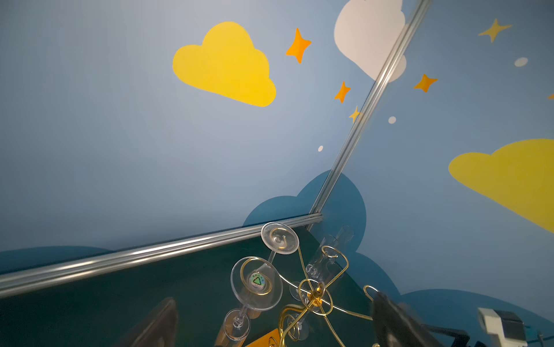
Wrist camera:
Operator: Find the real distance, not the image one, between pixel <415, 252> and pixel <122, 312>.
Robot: 88.6 cm.
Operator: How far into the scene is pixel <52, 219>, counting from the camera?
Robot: 37.4 cm.
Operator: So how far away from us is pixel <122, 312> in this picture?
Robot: 45.3 cm.
